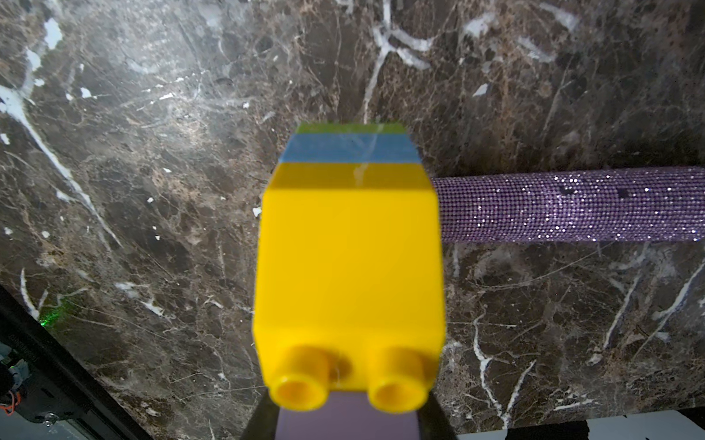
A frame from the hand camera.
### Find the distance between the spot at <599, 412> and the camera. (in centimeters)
34.4 cm

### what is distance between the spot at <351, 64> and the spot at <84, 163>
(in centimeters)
18.1 cm

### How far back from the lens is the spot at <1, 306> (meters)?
0.249 m

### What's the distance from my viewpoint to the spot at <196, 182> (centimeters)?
19.5 cm

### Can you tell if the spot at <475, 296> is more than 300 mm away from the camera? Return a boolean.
false

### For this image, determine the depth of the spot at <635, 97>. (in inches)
6.9 in

